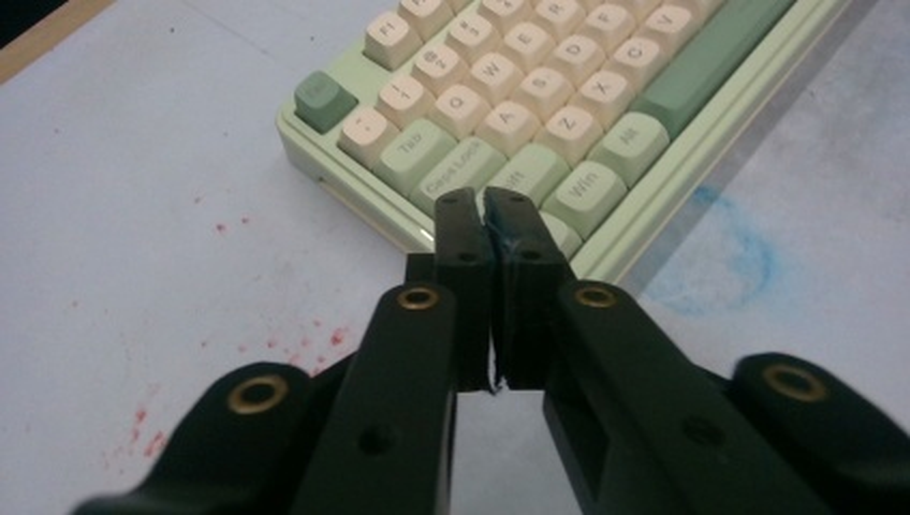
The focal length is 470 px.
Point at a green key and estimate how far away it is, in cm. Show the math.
Position in the image: (687, 82)
Endpoints: (693, 37), (731, 72)
Apparent size = √((731 − 693)² + (72 − 37)²) = 52 px
True size ≈ 1.8 cm
Depth = focal length × true size / apparent size = 470 × 1.8 / 52 = 16.3 cm
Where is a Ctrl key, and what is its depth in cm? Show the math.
Position in the image: (323, 101)
Endpoints: (302, 120), (339, 83)
Apparent size = √((339 − 302)² + (120 − 83)²) = 52 px
True size ≈ 2.0 cm
Depth = focal length × true size / apparent size = 470 × 2.0 / 52 = 18.1 cm
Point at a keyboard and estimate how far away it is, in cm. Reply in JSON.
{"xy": [580, 101], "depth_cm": 15.9}
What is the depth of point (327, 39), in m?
0.250
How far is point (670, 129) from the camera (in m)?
0.151
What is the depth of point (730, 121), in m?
0.154
